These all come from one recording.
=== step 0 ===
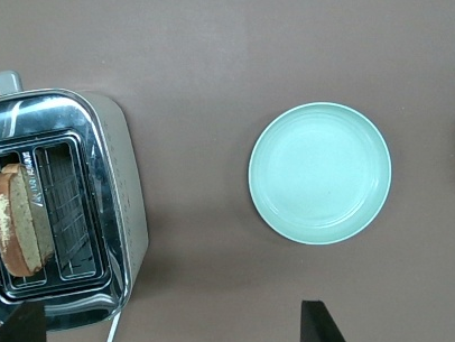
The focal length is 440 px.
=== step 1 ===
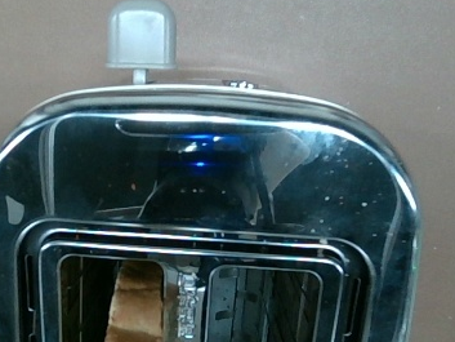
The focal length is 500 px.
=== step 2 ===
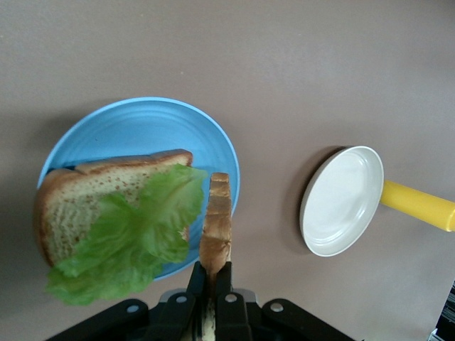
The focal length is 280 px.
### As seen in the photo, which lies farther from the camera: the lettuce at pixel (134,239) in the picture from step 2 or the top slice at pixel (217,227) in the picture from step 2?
lettuce

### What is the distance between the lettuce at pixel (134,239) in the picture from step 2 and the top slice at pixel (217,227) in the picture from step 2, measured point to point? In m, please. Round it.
0.12

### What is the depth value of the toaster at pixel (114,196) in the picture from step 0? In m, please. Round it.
0.44

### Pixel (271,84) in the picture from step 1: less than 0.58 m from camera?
yes

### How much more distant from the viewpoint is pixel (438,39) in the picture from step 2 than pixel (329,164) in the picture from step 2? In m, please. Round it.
0.09

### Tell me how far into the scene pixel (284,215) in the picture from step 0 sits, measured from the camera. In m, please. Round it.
0.62

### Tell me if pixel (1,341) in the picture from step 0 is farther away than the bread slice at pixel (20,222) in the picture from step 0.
no

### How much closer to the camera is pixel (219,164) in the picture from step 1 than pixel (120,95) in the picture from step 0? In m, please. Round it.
0.44

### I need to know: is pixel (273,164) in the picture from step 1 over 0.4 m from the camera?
no

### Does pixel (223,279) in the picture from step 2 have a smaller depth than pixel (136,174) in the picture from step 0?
yes

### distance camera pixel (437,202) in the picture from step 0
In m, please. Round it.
0.65

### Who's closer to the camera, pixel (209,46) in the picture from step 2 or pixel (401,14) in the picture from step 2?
pixel (209,46) in the picture from step 2

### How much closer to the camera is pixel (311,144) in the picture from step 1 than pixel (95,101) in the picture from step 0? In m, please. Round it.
0.33

